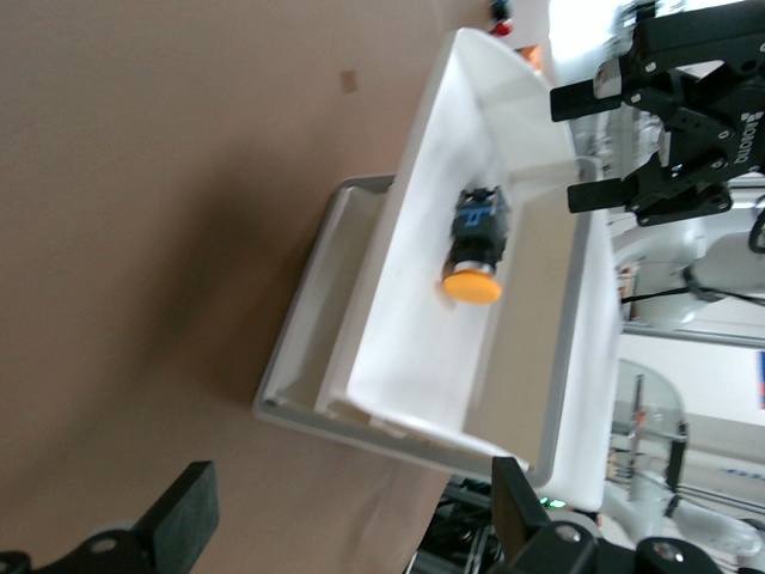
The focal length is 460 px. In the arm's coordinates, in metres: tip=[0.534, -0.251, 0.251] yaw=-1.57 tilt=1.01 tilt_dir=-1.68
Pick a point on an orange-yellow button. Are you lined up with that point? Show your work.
Orange-yellow button: at (469, 286)
Where the gripper would land if lowered vertically: (39, 356)
Offset right in the image: about 0.186 m
Offset up in the image: about 0.034 m
Image right, in the arm's axes = (cos(yaw), sin(yaw)) = (cos(-1.57), sin(-1.57)) = (0.001, -1.000)
Image up, in the arm's axes = (-sin(yaw), cos(yaw)) = (1.000, 0.001)
Move = offset right * image right + offset up * image up = 0.186 * (0.001, -1.000) + 0.034 * (1.000, 0.001) = (0.034, -0.186) m
New position = tip + move = (0.534, -0.251) + (0.034, -0.186) = (0.568, -0.437) m
Length of the move = sqrt(0.034^2 + (-0.186)^2) = 0.189 m
Lined up (within 0.02 m)? 0.189 >= 0.02, so no
